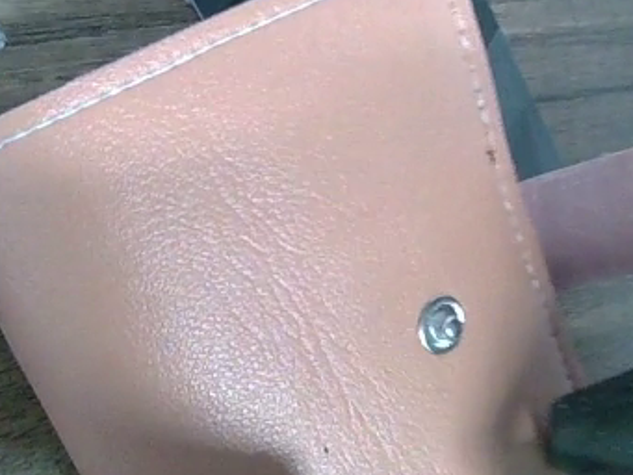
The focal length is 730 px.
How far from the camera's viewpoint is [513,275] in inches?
4.52

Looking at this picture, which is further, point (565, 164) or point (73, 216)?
point (565, 164)

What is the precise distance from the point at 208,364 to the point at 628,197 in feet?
0.23

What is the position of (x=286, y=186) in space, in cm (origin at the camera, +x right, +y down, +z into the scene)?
(-0.4, -0.6, 9.2)

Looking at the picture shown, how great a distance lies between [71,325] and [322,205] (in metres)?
0.04

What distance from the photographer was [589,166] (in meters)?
0.12

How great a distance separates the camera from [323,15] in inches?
3.75

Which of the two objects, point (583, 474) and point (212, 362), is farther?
point (583, 474)

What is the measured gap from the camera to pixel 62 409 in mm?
83

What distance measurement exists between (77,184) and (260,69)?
0.03 m

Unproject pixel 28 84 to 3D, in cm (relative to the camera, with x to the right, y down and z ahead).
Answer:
(-3.9, -2.1, 9.9)

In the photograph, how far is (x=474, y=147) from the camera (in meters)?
0.11

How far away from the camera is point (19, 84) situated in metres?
0.10

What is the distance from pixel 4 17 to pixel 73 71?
1.1 cm

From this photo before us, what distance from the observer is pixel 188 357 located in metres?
0.09

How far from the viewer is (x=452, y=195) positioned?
10.7 cm

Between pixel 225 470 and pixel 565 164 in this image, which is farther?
pixel 565 164
